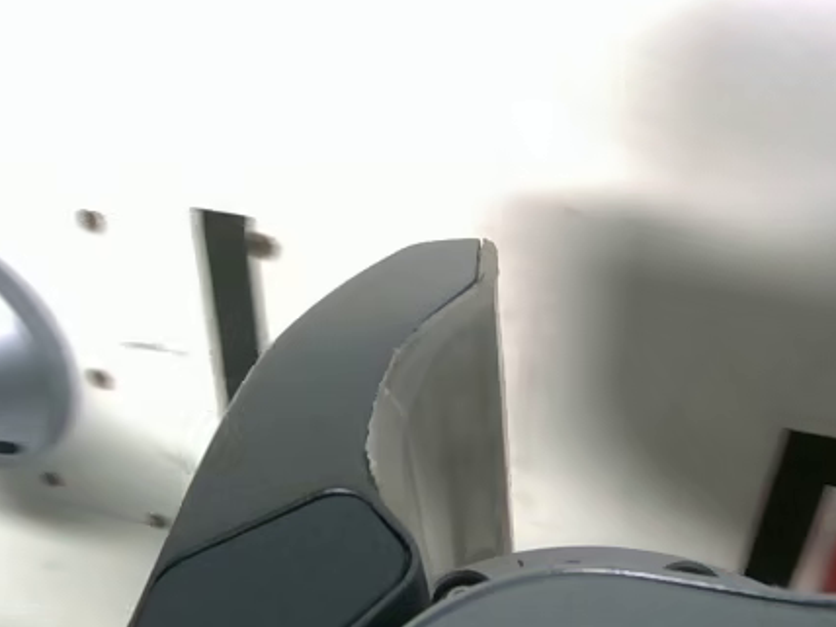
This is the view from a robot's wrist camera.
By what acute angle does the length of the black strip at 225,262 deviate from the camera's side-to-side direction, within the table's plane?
89 degrees

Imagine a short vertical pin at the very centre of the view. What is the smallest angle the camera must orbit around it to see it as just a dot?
34 degrees

